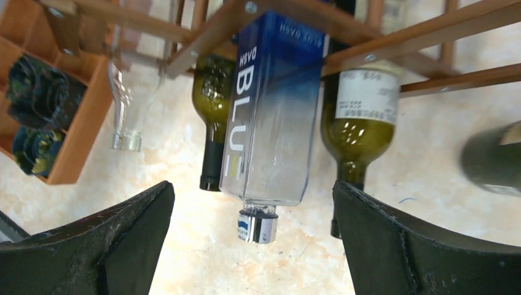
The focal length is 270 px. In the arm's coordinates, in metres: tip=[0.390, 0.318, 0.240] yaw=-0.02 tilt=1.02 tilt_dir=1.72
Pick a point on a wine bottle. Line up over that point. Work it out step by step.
Wine bottle: at (362, 88)
Spot straight below the gripper: (274, 185)
Gap right in the image ≈ 0.073 m
Gap up in the image ≈ 0.087 m
Image right, in the arm's axes = (cos(yaw), sin(yaw)) = (cos(-0.02), sin(-0.02)) = (1.000, -0.020)
Image up, in the arm's axes = (-sin(yaw), cos(yaw)) = (0.020, 1.000)
Move = gap right × image right + gap up × image up = 0.073 × (1.000, -0.020) + 0.087 × (0.020, 1.000) = (0.075, 0.086) m
New position = tip + move = (0.390, 0.318) + (0.075, 0.086) = (0.465, 0.404) m
Distance to move = √(0.075² + 0.086²) = 0.114 m
Lined up before the move (within 0.02 m)? 0.114 ≥ 0.02, so no
